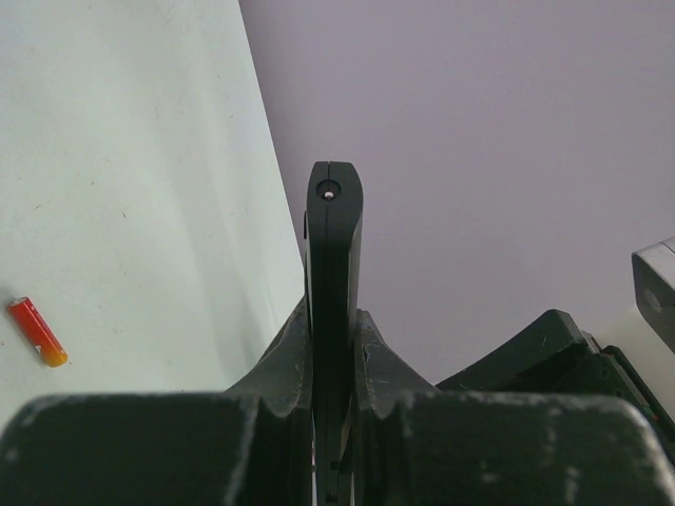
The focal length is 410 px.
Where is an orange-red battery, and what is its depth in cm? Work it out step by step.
Pixel: (22, 310)
Edges: (15, 300), (60, 365)
Size in the image = √((60 − 15)² + (365 − 300)²) = 79 px
Real size ≈ 4.3 cm
Depth = focal length × real size / size in the image = 410 × 4.3 / 79 = 22.3 cm
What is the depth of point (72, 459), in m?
0.038
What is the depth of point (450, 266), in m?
0.740
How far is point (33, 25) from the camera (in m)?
0.257
